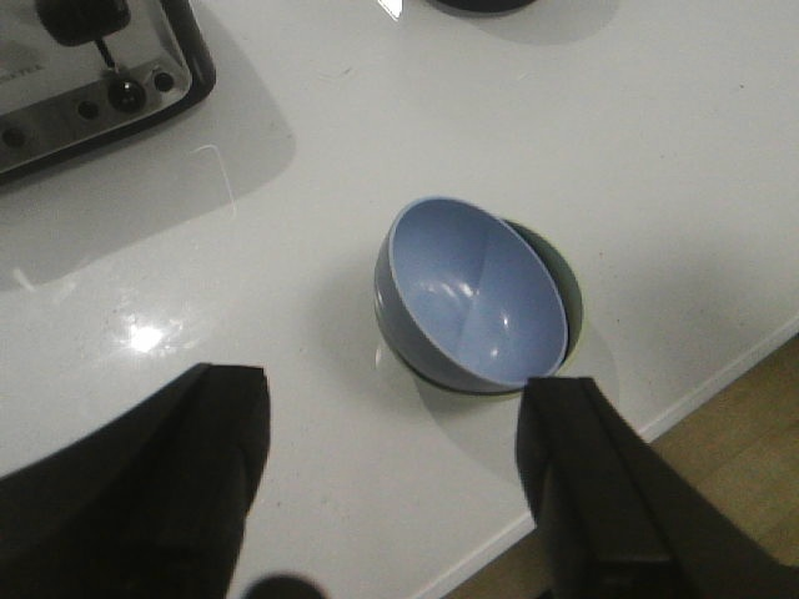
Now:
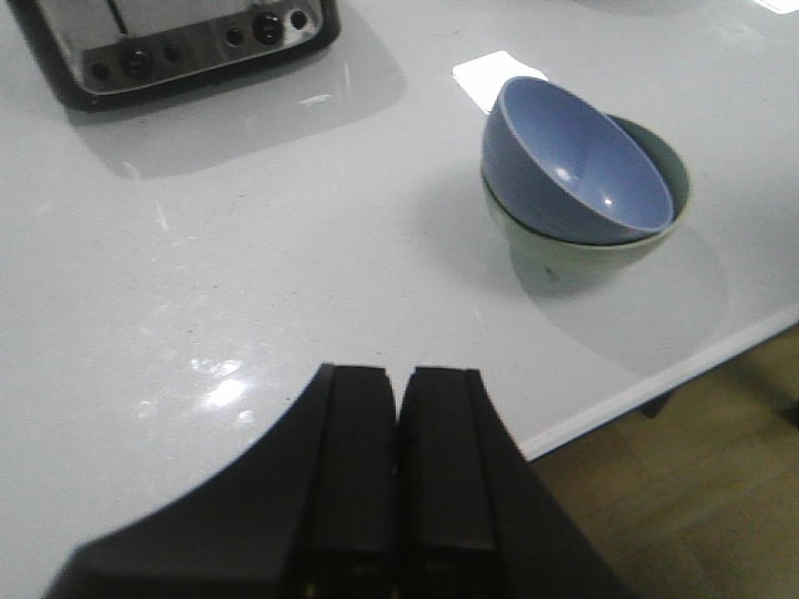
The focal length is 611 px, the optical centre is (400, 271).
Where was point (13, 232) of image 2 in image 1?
out of view
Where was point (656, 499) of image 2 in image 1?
hidden
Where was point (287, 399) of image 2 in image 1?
hidden
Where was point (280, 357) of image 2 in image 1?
hidden
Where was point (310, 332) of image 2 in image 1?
hidden
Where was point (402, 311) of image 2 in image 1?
[301, 450]
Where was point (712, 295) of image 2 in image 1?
hidden
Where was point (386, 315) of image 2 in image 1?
[284, 456]
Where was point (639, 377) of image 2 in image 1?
hidden
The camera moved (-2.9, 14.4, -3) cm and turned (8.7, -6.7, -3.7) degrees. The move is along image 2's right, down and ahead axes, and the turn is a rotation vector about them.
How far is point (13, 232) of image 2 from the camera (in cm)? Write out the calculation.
Match in image 1: out of view, so can't triangulate
Depth: about 46.9 cm
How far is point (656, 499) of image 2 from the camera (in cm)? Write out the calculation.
Match in image 1: hidden, so can't triangulate
Depth: about 104.5 cm
